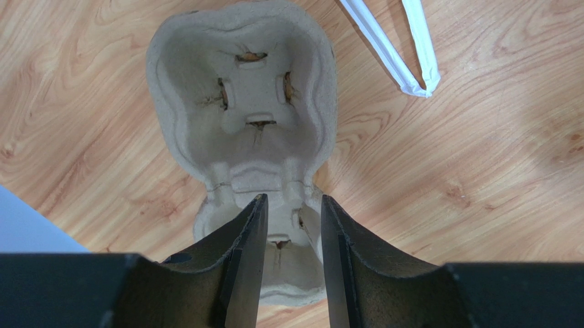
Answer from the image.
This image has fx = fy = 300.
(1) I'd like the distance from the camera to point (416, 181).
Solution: 24.5 centimetres.
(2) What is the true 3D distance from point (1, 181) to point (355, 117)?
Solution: 32.6 centimetres.
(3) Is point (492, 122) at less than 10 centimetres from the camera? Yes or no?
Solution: No.
